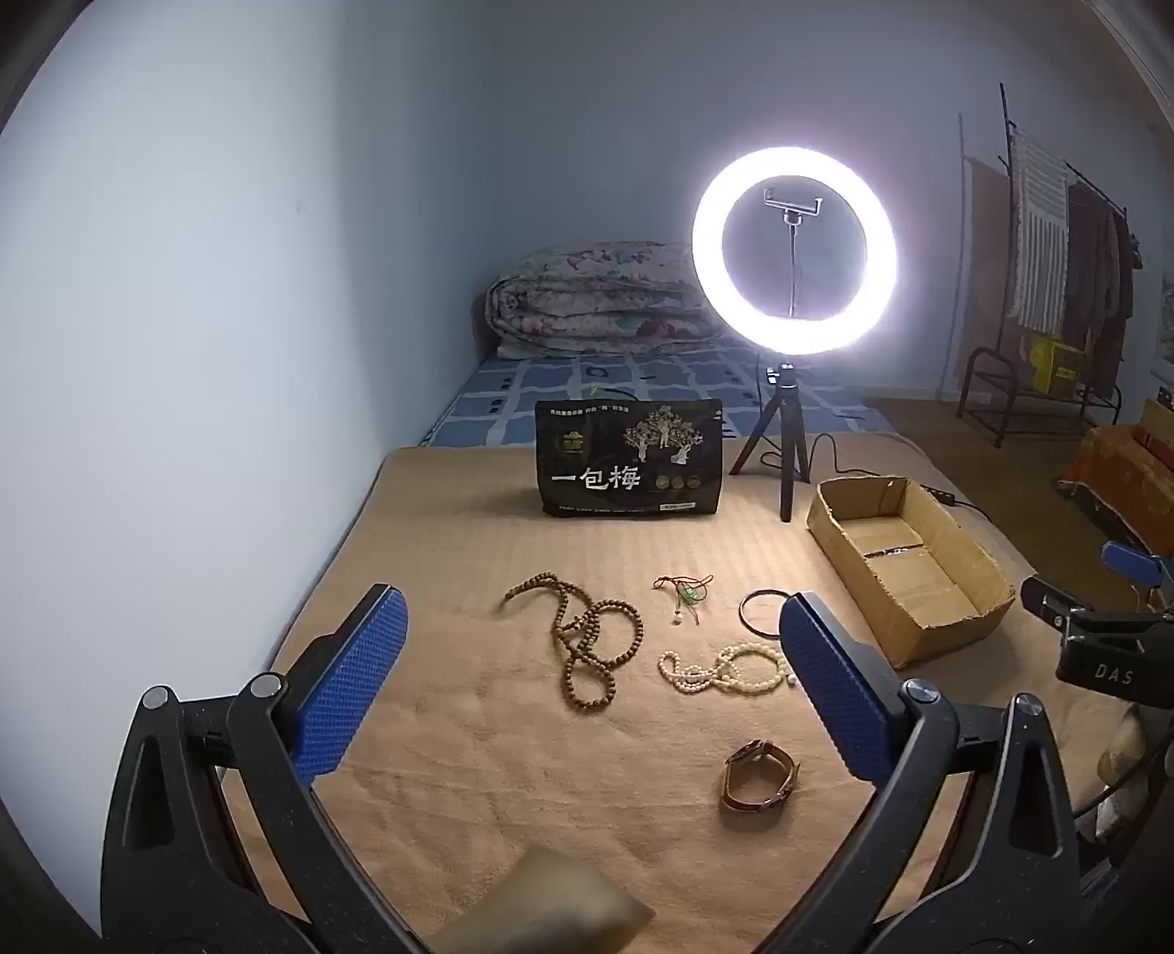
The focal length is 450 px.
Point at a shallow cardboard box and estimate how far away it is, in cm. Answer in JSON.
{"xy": [927, 591], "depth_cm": 40.3}
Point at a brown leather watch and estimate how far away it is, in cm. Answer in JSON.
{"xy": [756, 750], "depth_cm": 28.2}
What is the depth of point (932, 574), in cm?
42.7
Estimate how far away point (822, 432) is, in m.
0.788
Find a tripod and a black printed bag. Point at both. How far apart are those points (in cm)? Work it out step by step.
Tripod: at (784, 402), depth ≈ 55.7 cm
Black printed bag: at (609, 459), depth ≈ 57.0 cm
Offset across the image ≈ 24.6 cm
Depth offset = 57.0 − 55.7 = 1.3 cm
Total distance = √(offset across the image² + depth offset²) = √(24.6² + 1.3²) = 24.6 cm
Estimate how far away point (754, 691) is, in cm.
34.2
